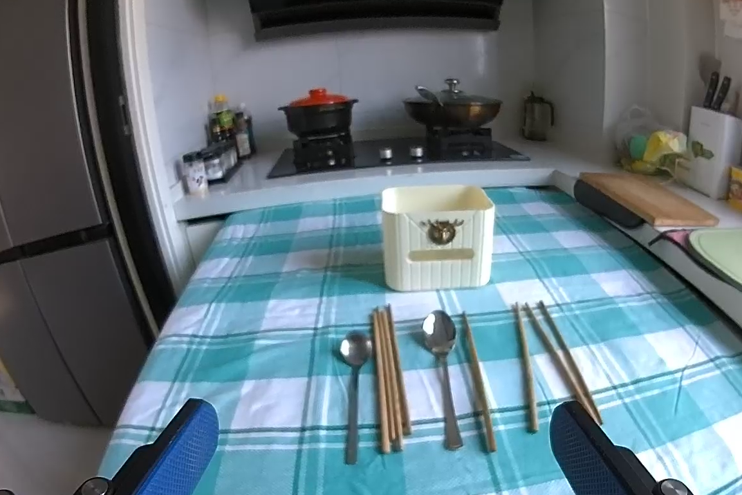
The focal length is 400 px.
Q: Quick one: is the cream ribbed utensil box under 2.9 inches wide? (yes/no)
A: no
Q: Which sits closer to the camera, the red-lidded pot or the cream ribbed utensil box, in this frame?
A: the cream ribbed utensil box
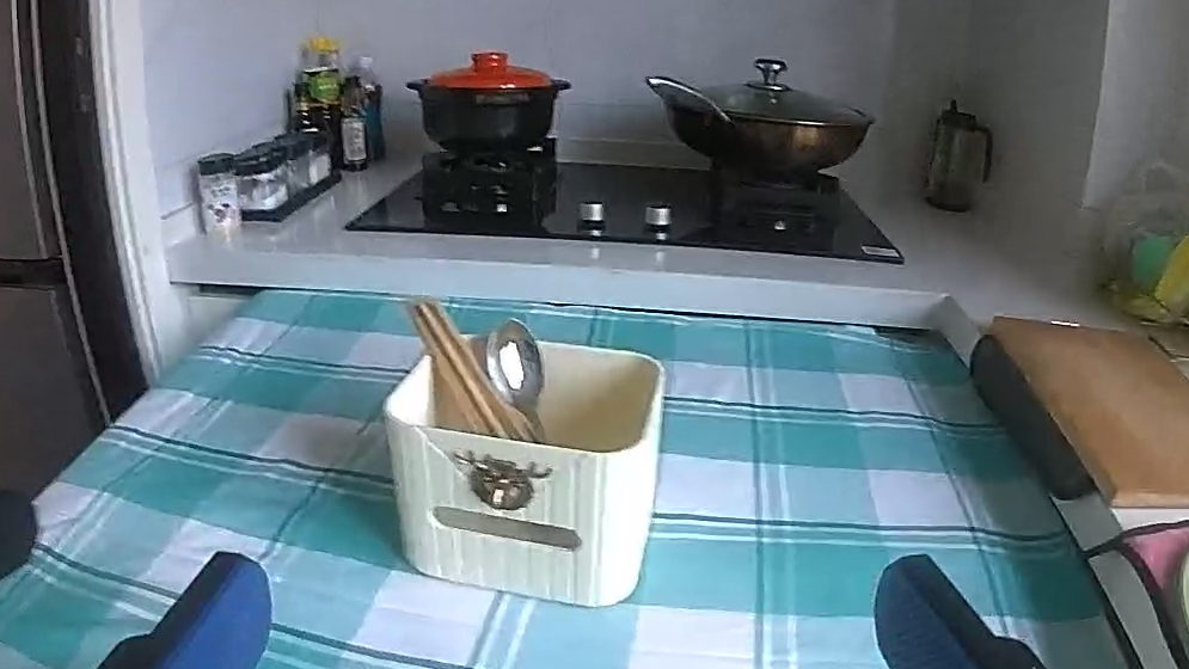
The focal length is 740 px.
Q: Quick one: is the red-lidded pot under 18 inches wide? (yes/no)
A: yes
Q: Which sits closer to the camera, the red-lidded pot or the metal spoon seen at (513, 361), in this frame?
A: the metal spoon
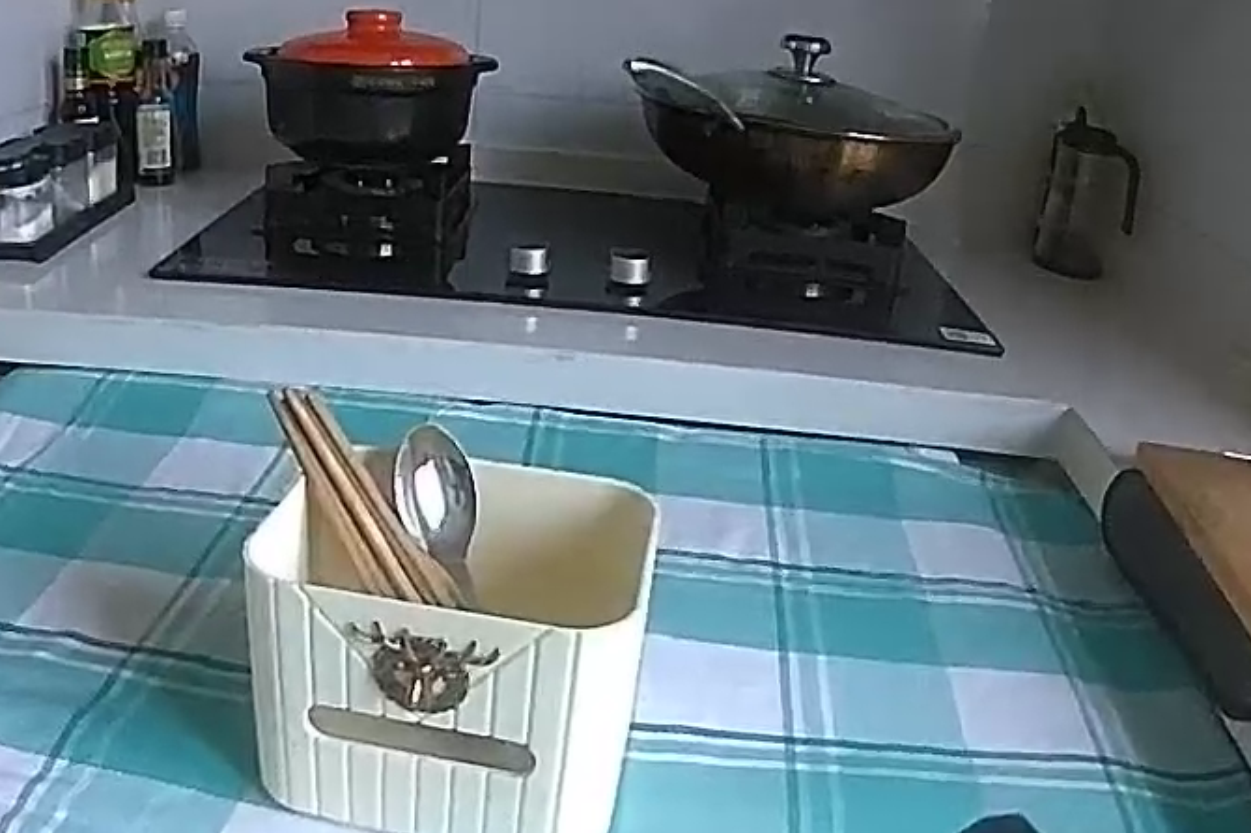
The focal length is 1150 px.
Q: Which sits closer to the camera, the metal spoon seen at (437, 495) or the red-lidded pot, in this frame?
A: the metal spoon
